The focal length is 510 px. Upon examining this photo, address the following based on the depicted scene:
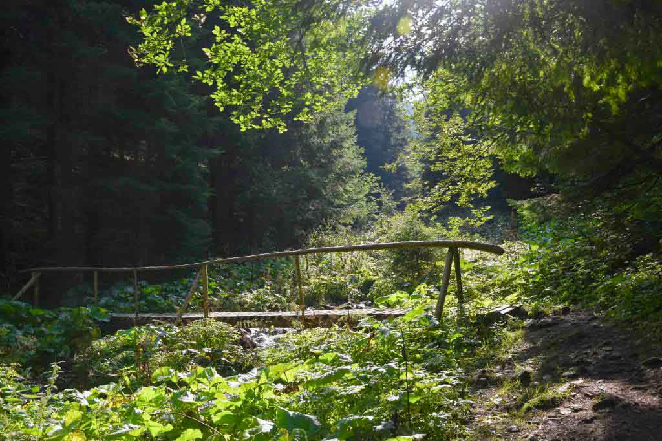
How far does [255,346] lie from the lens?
21.2 ft

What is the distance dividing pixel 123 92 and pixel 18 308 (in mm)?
7903

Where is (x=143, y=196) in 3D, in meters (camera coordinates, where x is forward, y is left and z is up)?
(14.62, 5.41, 0.68)

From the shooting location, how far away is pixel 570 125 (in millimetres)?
4875

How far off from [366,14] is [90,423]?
4771 millimetres

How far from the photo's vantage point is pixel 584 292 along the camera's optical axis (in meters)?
5.70

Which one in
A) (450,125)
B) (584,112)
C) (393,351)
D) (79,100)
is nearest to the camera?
(393,351)

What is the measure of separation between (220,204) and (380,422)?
1682cm

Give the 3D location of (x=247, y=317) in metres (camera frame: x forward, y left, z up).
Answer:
(7.64, 1.26, -1.47)

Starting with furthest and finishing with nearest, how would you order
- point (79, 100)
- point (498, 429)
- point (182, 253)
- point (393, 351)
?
point (182, 253) → point (79, 100) → point (393, 351) → point (498, 429)

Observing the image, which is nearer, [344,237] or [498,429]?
[498,429]

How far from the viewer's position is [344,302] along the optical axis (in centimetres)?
1032

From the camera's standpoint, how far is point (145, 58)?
290 inches

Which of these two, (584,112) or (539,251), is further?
(539,251)

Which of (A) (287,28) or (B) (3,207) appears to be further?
(B) (3,207)

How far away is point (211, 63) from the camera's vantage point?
17750 mm

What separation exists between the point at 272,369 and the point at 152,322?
20.3 feet

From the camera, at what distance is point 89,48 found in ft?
41.0

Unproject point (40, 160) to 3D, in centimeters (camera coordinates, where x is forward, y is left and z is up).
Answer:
(1341, 771, 159)

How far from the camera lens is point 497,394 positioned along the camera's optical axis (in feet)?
11.8

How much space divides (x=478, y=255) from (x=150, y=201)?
32.0 ft

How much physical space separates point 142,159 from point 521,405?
1647cm

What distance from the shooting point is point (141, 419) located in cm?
281
